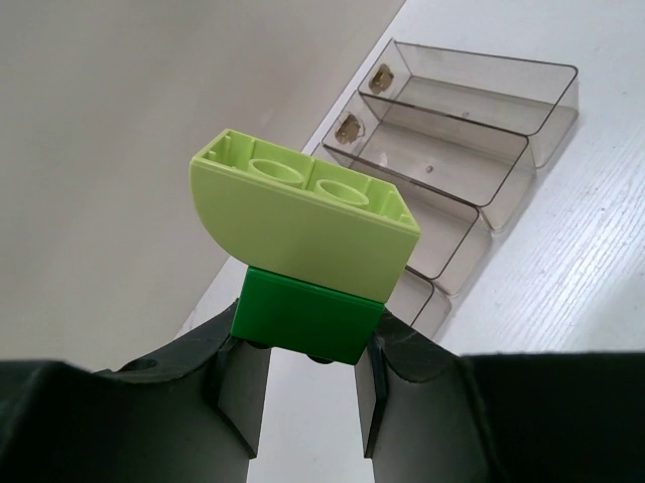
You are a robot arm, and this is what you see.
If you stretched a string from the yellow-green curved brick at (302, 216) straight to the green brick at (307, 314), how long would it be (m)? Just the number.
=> 0.025
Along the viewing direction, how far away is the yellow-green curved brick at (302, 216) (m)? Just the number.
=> 0.079
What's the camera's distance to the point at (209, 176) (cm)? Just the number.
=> 7.7
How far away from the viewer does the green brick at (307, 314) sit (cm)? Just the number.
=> 9.1
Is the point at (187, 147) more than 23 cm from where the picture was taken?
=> yes
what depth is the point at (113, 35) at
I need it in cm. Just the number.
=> 37.9
